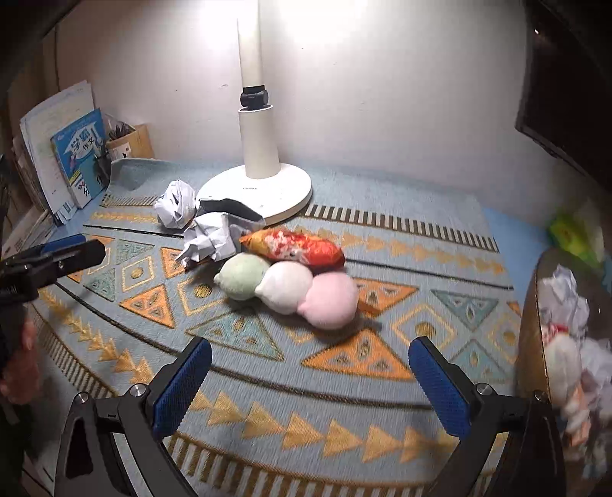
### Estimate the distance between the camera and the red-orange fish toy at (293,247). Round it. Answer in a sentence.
The estimated depth of the red-orange fish toy at (293,247) from the camera is 18 cm.

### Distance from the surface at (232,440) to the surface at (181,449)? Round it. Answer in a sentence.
The straight-line distance between the surface at (181,449) and the surface at (232,440) is 4 cm.

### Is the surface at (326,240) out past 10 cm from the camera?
Yes.

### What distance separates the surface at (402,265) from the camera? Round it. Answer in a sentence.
From where the picture was taken, the surface at (402,265) is about 22 cm away.

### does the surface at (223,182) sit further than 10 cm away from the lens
Yes.

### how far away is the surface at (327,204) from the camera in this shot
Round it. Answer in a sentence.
The surface at (327,204) sits 29 cm from the camera.

